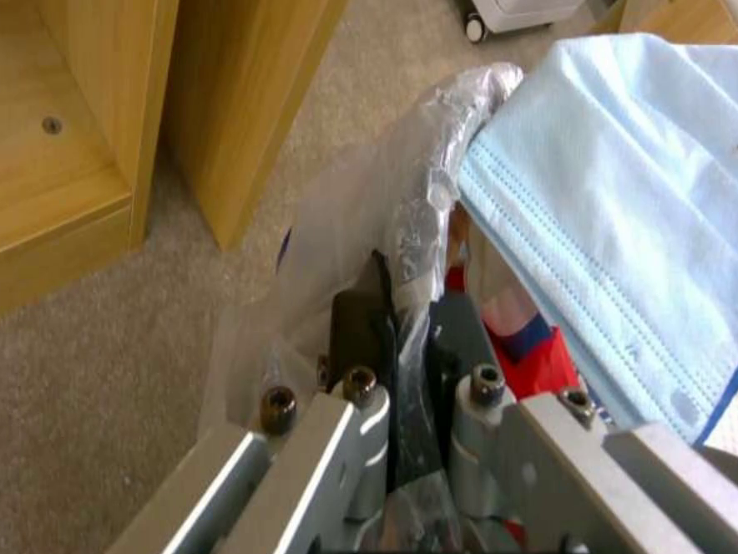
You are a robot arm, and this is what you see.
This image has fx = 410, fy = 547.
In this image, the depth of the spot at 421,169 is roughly 12.6 cm.
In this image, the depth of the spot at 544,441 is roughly 7.4 cm.
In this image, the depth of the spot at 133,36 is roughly 29.6 cm.
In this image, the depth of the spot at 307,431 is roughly 8.0 cm.
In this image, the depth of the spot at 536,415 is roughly 7.9 cm.
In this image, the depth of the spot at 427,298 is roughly 11.5 cm.
